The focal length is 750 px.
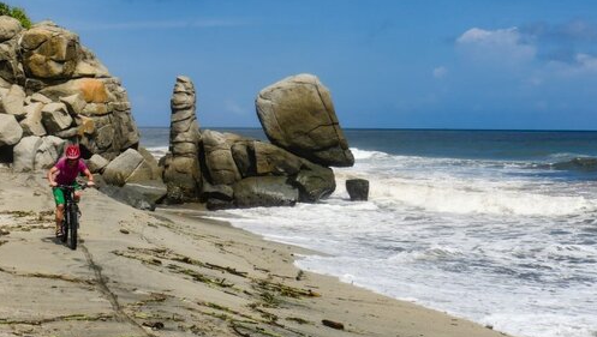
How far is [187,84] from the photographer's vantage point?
2973 cm

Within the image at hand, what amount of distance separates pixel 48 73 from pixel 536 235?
63.0 ft

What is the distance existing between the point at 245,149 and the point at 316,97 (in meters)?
3.42

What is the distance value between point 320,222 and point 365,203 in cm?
537

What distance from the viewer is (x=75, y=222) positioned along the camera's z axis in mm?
11061

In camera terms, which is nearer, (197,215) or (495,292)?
(495,292)

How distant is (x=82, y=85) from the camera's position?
29004 mm

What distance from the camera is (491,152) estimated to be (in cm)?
7013

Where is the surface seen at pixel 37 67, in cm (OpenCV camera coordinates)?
(-985, -382, 2913)

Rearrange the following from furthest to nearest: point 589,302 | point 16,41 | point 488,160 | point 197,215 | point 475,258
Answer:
1. point 488,160
2. point 16,41
3. point 197,215
4. point 475,258
5. point 589,302

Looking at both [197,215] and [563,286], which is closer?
[563,286]

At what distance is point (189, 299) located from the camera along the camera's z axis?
8.43m

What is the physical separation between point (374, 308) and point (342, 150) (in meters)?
18.6

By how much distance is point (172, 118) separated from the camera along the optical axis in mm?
28902

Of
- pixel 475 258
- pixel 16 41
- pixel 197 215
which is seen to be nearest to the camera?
pixel 475 258

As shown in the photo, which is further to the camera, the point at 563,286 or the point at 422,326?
the point at 563,286

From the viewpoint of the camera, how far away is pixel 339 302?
10.7m

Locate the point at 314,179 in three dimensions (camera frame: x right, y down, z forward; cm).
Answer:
(58, 40, 2764)

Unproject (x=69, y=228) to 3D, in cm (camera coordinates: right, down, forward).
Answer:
(-342, 90, 1146)

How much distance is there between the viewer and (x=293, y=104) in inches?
1125

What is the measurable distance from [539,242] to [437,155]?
50.9m

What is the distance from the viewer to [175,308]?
7749 millimetres

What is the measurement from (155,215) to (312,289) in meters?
8.36
